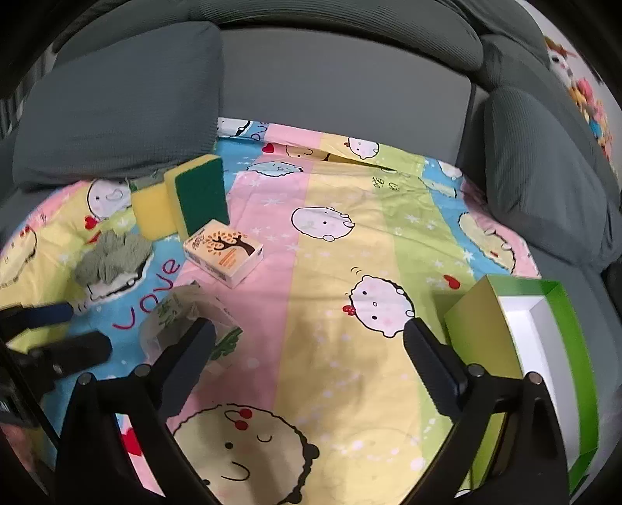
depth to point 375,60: 15.0 inches.
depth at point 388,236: 11.9 inches.
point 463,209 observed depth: 16.1 inches.
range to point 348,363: 7.1 inches.
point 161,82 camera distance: 10.4 inches.
